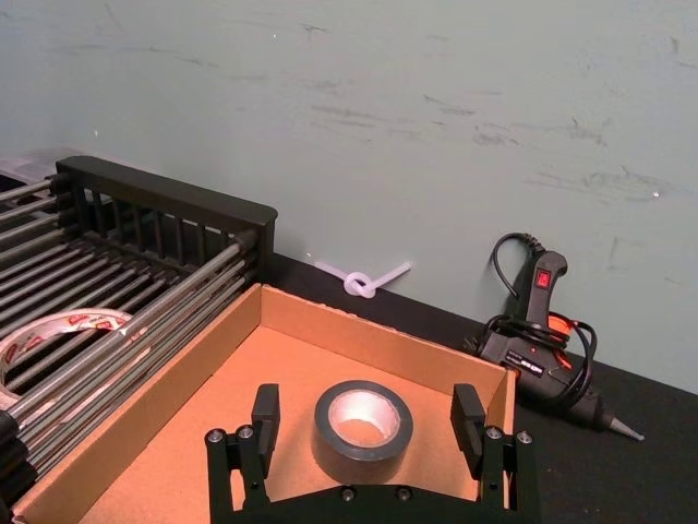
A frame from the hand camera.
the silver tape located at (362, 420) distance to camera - 11.3 inches
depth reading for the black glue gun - 12.1 inches
